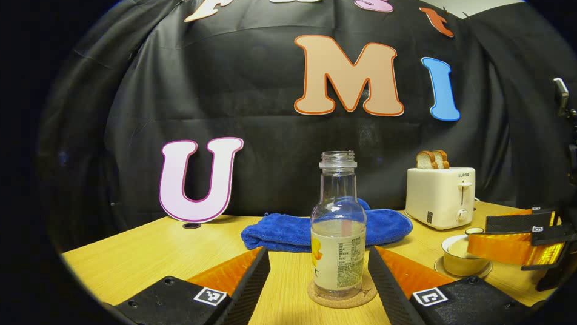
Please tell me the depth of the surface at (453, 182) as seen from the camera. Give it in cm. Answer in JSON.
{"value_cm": 30.8}
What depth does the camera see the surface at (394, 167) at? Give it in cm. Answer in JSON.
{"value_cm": 55.5}
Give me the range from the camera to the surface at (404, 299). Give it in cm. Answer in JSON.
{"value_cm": 5.6}
